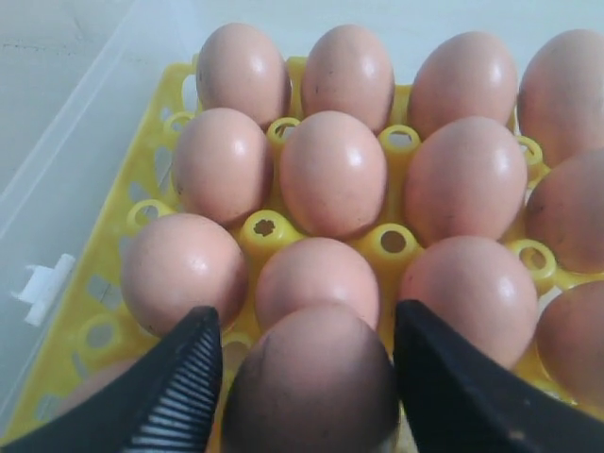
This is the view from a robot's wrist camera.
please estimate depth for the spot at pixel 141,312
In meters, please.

The spot at pixel 141,312 sits about 0.149 meters away.

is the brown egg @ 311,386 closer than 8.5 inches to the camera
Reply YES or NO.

YES

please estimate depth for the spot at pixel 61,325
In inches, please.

Roughly 7.0 inches.

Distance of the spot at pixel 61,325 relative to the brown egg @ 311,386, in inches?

Close to 4.9 inches.

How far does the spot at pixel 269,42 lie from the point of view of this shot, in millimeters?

The camera is 205 millimeters from the spot at pixel 269,42.

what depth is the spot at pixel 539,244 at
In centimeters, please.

16.3 centimeters or so.

